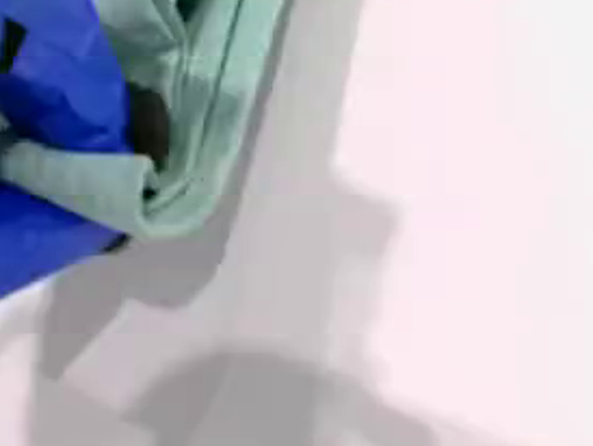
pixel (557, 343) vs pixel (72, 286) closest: pixel (557, 343)
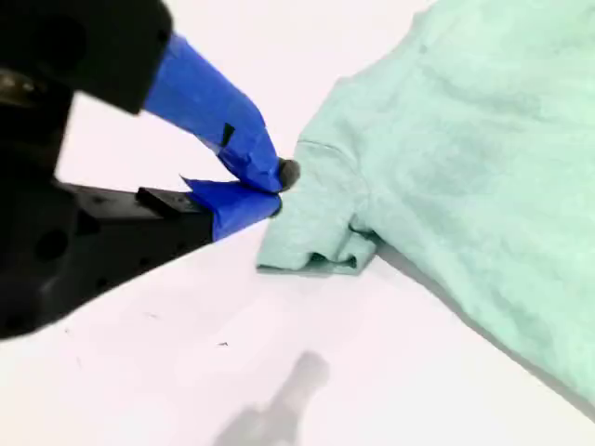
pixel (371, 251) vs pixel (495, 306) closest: pixel (495, 306)
